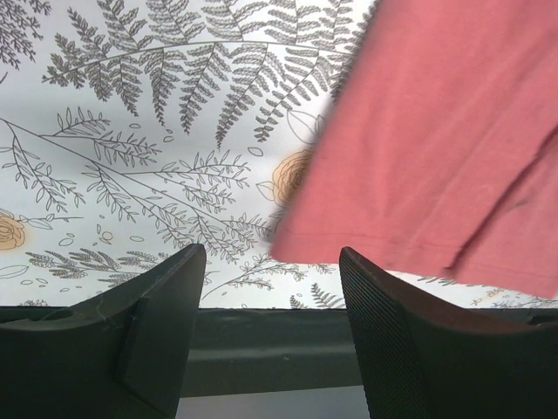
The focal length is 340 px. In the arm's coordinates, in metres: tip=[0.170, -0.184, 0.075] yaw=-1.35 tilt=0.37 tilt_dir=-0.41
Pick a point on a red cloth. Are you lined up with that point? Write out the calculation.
Red cloth: pixel (432, 174)
Going straight down, the gripper lands at: (246, 186)
Offset right in the image ≈ 0.119 m
Offset up in the image ≈ -0.002 m
Image right, in the arm's axes = (cos(yaw), sin(yaw)) = (cos(-1.35), sin(-1.35)) = (0.219, -0.976)
Image up, in the arm's axes = (-sin(yaw), cos(yaw)) = (0.976, 0.219)
Move = offset right · image right + offset up · image up = 0.119 · (0.219, -0.976) + (-0.002) · (0.976, 0.219) = (0.024, -0.117) m
Goal = tip + move = (0.170, -0.184) + (0.024, -0.117) = (0.194, -0.301) m
Length of the move = √(0.024² + (-0.117)²) = 0.119 m
Lined up (within 0.02 m)? 0.119 ≥ 0.02, so no
